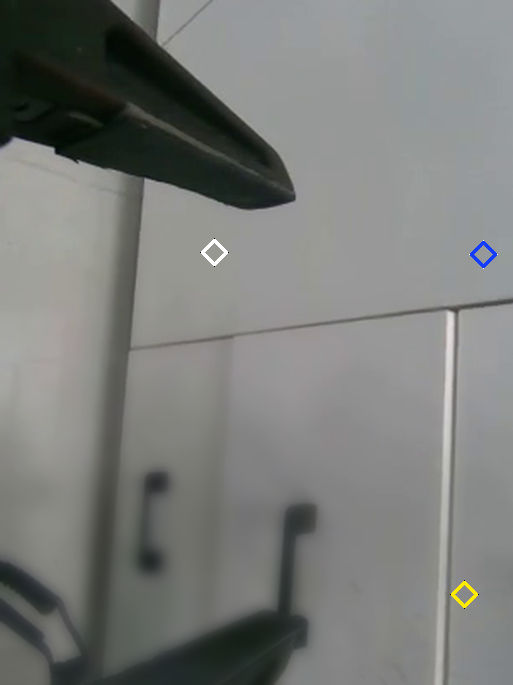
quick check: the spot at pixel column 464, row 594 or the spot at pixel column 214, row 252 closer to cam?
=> the spot at pixel column 464, row 594
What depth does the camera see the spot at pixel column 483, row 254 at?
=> 32.1 cm
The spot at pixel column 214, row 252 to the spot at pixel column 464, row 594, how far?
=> 36.4 cm
